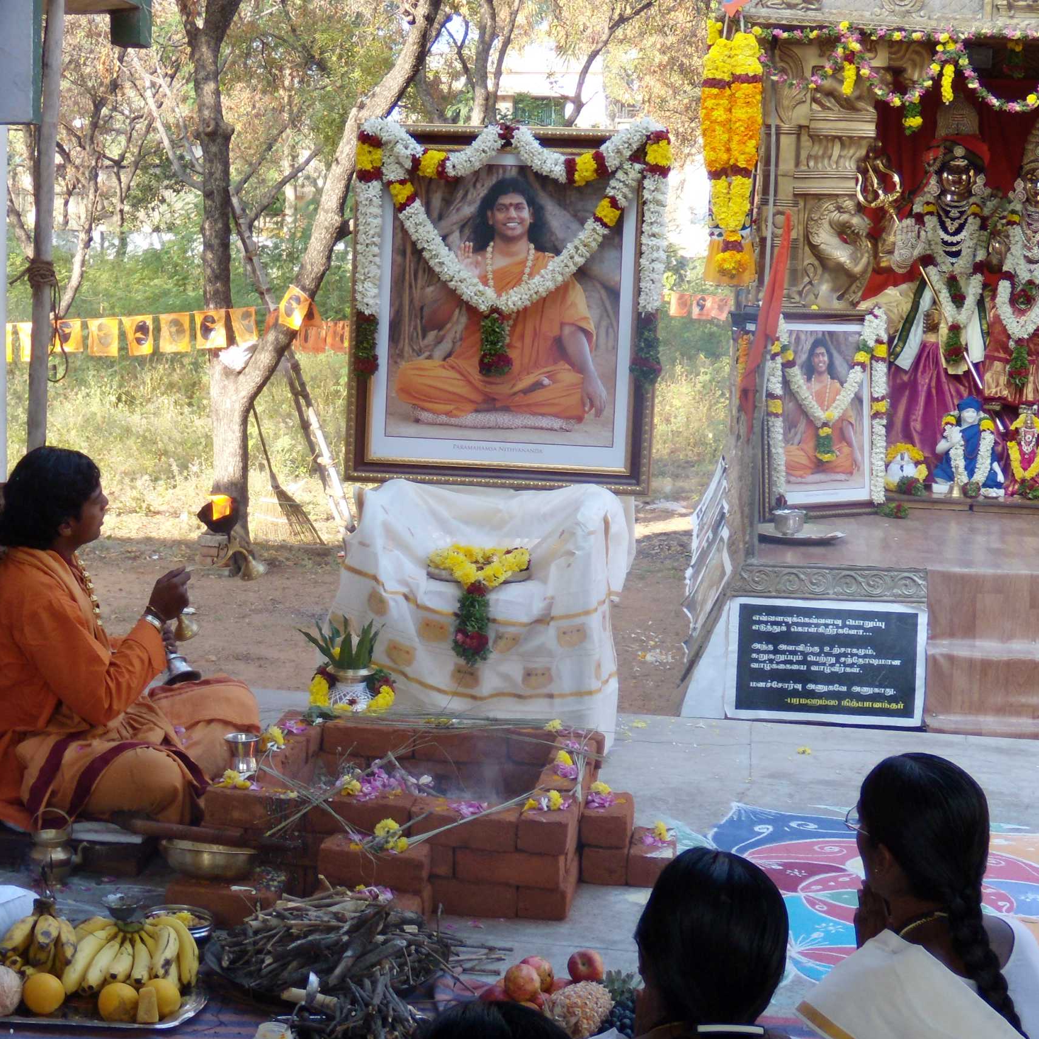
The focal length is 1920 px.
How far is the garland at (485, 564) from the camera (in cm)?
529.0
